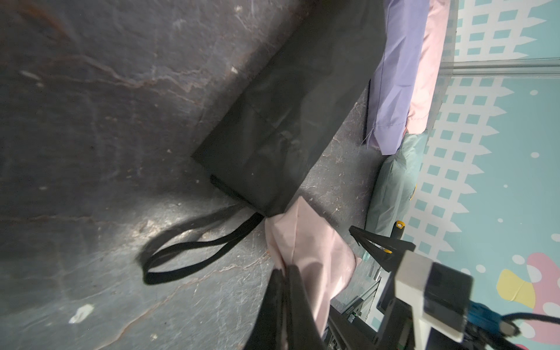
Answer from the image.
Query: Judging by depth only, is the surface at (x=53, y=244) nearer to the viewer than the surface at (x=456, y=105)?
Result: yes
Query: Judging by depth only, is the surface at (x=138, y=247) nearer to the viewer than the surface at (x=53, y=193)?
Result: no
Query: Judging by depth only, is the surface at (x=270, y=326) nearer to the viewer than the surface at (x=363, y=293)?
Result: yes
